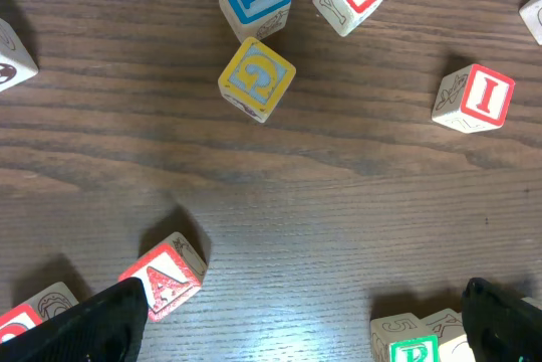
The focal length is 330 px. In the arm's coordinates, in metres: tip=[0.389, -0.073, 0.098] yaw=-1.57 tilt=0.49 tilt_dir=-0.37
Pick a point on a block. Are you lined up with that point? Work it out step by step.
Block: pixel (257, 75)
Going straight down, the gripper lands at: (266, 236)
Gap right in the picture ≈ -0.009 m
Gap up in the picture ≈ 0.087 m
Picture right, in the arm's axes = (cos(yaw), sin(yaw)) = (cos(-1.57), sin(-1.57)) = (0.001, -1.000)
Picture up, in the arm's axes = (-sin(yaw), cos(yaw)) = (1.000, 0.001)
Move = gap right × picture right + gap up × picture up = -0.009 × (0.001, -1.000) + 0.087 × (1.000, 0.001) = (0.087, 0.009) m
New position = tip + move = (0.389, -0.073) + (0.087, 0.009) = (0.476, -0.064) m
Length of the move = √(0.087² + 0.009²) = 0.087 m
Lined up (within 0.02 m)? 0.087 ≥ 0.02, so no
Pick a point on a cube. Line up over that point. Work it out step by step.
Cube: pixel (171, 269)
Going straight down, the gripper lands at: (266, 236)
Gap right in the picture ≈ -0.050 m
Gap up in the picture ≈ -0.011 m
Picture right, in the arm's axes = (cos(yaw), sin(yaw)) = (cos(-1.57), sin(-1.57)) = (0.001, -1.000)
Picture up, in the arm's axes = (-sin(yaw), cos(yaw)) = (1.000, 0.001)
Move = gap right × picture right + gap up × picture up = -0.050 × (0.001, -1.000) + (-0.011) × (1.000, 0.001) = (-0.011, 0.050) m
New position = tip + move = (0.389, -0.073) + (-0.011, 0.050) = (0.378, -0.023) m
Length of the move = √((-0.011)² + 0.050²) = 0.051 m
Lined up before the move (within 0.02 m)? 0.051 ≥ 0.02, so no
